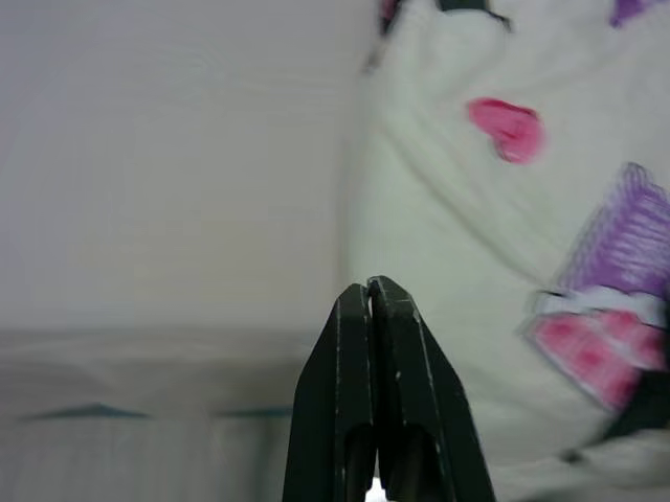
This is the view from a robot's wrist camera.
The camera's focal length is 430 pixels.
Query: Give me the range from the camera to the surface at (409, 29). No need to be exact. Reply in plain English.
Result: In this image, the depth of the surface at (409, 29) is roughly 0.40 m.
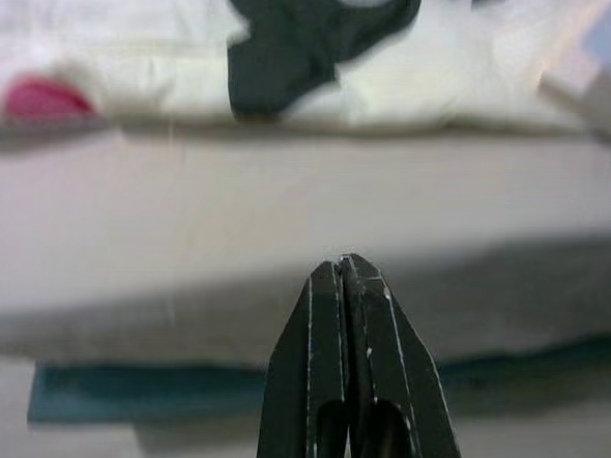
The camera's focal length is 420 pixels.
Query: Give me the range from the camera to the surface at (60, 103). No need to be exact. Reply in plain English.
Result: In this image, the depth of the surface at (60, 103) is roughly 0.26 m.
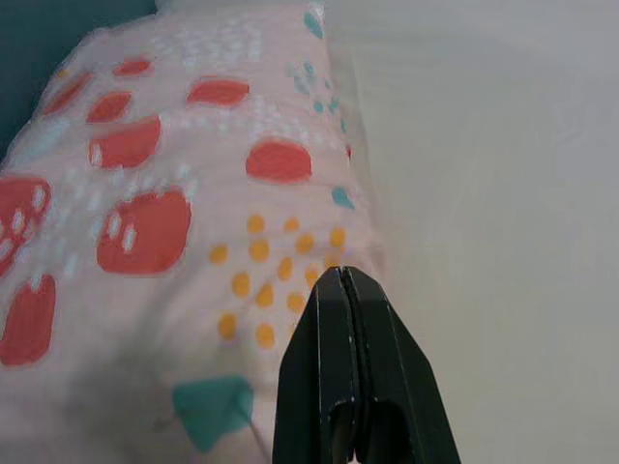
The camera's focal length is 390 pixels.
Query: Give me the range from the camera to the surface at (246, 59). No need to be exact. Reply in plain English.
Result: In this image, the depth of the surface at (246, 59) is roughly 0.41 m.
